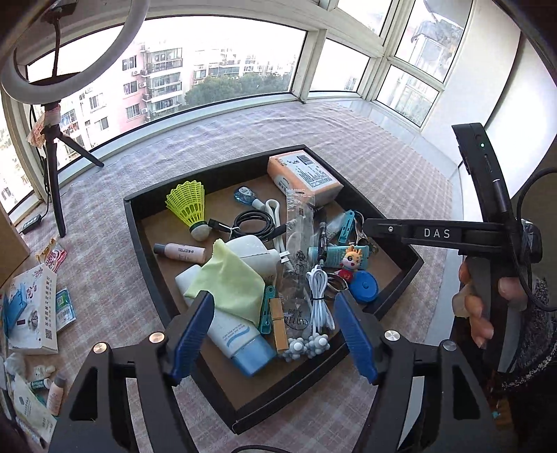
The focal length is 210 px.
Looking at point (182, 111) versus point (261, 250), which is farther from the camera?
point (182, 111)

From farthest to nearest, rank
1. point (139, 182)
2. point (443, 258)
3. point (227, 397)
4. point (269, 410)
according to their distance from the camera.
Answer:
point (443, 258), point (139, 182), point (227, 397), point (269, 410)

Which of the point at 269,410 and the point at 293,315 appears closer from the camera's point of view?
the point at 269,410

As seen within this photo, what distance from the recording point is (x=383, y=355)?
0.063 meters

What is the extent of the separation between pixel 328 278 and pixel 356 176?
0.308 m

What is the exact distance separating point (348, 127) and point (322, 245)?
0.591 m

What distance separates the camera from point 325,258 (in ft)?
0.858

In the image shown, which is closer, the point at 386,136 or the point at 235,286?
the point at 235,286

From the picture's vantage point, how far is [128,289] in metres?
0.224

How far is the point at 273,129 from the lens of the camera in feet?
1.726

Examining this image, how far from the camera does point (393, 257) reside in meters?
0.334

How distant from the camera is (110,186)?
312mm

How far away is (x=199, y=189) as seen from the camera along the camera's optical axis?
28.5 centimetres

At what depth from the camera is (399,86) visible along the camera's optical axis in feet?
3.077

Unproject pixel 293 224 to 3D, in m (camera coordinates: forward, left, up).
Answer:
(0.283, -0.025, 0.015)

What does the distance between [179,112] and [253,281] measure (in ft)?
1.682

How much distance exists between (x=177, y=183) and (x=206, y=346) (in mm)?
227

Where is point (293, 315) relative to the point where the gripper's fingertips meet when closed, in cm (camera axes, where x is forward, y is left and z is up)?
(9.4, -2.0, -5.2)

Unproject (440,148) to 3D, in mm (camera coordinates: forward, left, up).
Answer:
(941, -1015, 540)

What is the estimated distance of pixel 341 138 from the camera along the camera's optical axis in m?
0.585

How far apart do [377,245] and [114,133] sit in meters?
0.621

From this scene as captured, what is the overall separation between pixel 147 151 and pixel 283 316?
0.436m

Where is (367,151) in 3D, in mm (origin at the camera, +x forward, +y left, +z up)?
(572, -281, 258)

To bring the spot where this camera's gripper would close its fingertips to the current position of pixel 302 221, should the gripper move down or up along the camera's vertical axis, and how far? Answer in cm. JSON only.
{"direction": "up", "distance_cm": 5.4}

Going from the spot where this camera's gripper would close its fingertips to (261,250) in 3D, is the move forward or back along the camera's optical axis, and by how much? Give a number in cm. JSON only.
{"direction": "forward", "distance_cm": 10.3}

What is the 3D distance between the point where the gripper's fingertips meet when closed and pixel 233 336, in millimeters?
102

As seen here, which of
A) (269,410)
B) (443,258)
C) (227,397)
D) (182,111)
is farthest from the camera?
(182,111)
